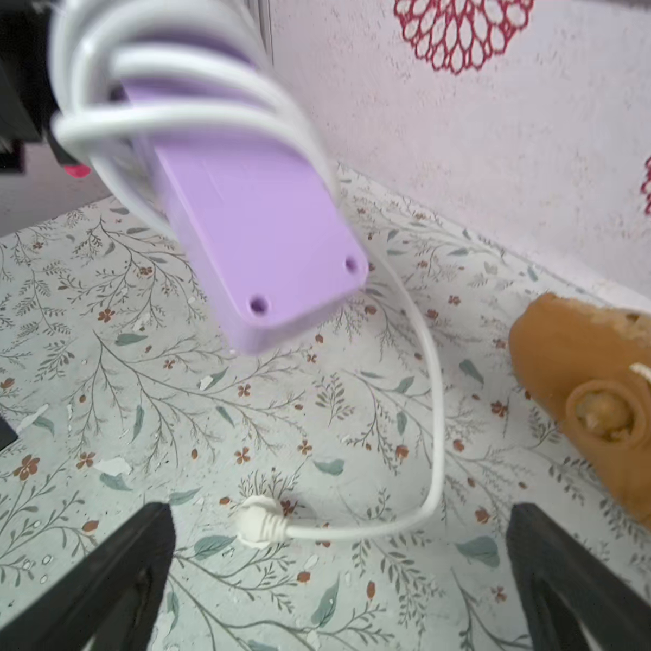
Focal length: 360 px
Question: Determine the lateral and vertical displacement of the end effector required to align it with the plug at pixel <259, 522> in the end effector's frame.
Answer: 6.6 centimeters to the left and 17.4 centimeters down

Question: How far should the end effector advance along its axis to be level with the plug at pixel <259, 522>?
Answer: 12.7 centimeters

